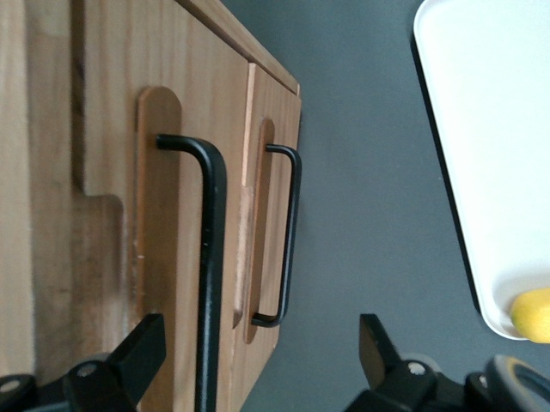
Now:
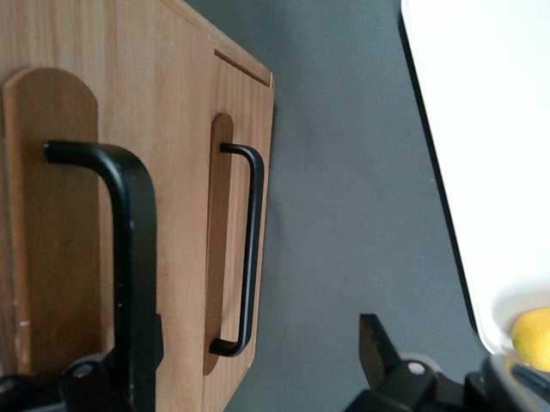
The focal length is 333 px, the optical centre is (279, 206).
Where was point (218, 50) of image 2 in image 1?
[265, 66]
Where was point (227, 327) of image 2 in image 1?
[265, 302]
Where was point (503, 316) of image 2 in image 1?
[502, 297]
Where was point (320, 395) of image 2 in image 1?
[338, 373]
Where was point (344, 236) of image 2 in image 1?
[361, 228]
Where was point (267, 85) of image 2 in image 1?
[295, 94]
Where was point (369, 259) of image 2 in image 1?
[383, 248]
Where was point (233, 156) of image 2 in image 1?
[273, 155]
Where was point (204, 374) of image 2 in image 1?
[246, 343]
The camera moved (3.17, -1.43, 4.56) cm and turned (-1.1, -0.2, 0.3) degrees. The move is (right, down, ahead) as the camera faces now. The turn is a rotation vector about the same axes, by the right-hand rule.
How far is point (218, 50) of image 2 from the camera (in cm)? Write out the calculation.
Match in image 1: (265, 66)
Lens distortion: small
Without the rotation = (265, 66) rotated by (1.1, 0.2, -0.3) degrees = (265, 59)
Parallax in x = 265 - 218 = 47 px
Pixels from centre = 265 - 279 = -14 px
Depth = (focal length * move right - pixels from centre * move ahead) / parallax = (333 * 3.17 - (-14) * 4.56) / 47 = (1055.61 - (-63.84)) / 47 = 1119.45 / 47 = 23.8 cm
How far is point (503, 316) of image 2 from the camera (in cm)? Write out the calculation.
Match in image 1: (502, 297)
Lens distortion: small
Without the rotation = (502, 297) rotated by (1.1, 0.2, -0.3) degrees = (503, 289)
Parallax in y = 289 - 316 = -27 px
Pixels from centre = 289 - 206 = 83 px
Depth = (focal length * move down - pixels from centre * move ahead) / parallax = (333 * (-1.43) - 83 * 4.56) / (-27) = (-476.19 - 378.48) / (-27) = -854.67 / (-27) = 31.7 cm
